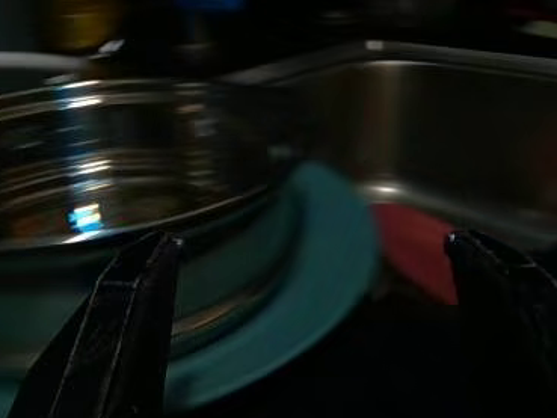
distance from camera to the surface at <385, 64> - 29 inches
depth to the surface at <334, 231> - 9 inches
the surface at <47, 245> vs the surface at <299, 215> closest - the surface at <47, 245>
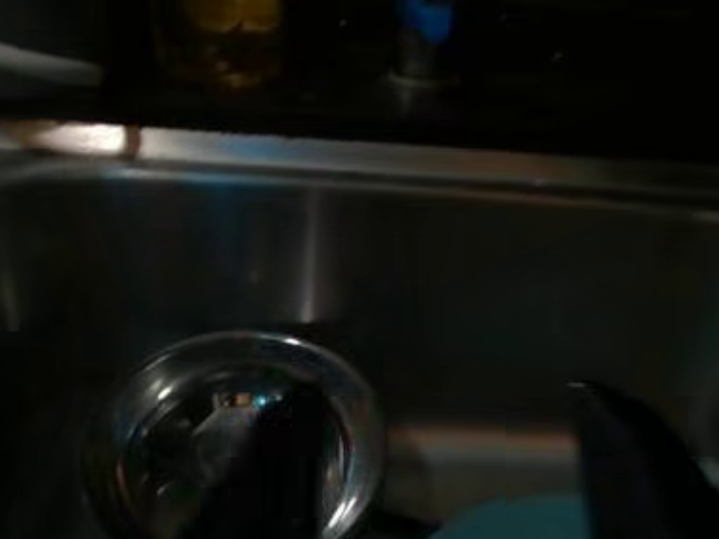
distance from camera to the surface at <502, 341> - 19 inches
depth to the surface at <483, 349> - 19 inches
